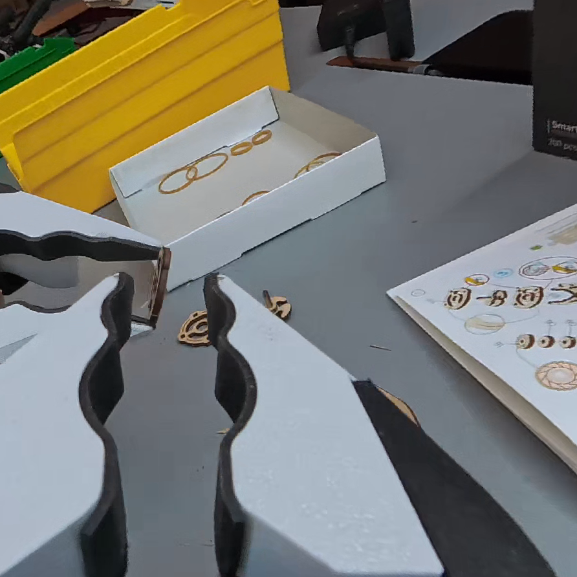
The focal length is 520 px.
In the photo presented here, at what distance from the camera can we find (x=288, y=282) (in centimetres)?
32.5

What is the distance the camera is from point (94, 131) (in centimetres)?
45.0

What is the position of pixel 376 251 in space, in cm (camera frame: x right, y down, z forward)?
(4.6, -2.1, 32.7)

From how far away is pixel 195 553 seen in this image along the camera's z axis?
0.669 ft

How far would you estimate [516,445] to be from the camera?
21.5 centimetres

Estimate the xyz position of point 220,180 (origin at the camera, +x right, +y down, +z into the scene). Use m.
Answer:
(-0.063, -0.093, 0.456)

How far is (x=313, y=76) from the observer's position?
580mm

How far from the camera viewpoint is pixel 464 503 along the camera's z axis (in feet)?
0.254

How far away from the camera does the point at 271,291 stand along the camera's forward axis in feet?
1.060

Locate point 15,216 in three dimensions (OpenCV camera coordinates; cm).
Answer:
(-10.9, -2.9, 19.1)

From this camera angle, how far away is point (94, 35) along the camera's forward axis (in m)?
1.452

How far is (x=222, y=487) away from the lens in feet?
0.239
